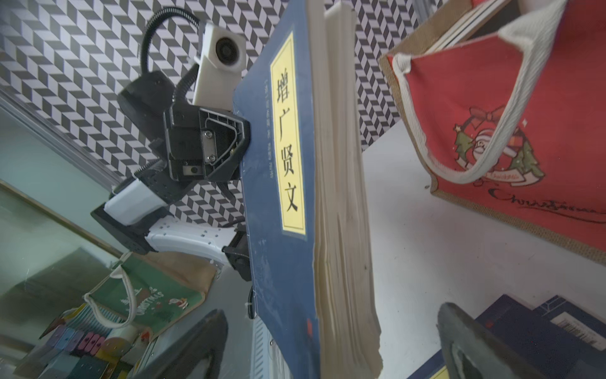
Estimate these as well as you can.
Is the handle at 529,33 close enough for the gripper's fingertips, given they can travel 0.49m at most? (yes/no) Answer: Yes.
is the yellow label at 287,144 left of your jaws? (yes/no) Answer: Yes.
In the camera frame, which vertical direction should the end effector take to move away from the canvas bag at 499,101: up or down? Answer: Down.
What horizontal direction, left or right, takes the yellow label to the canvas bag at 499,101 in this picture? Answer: Right.
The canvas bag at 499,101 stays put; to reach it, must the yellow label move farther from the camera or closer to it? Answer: Farther.
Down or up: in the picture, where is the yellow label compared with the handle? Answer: Down.
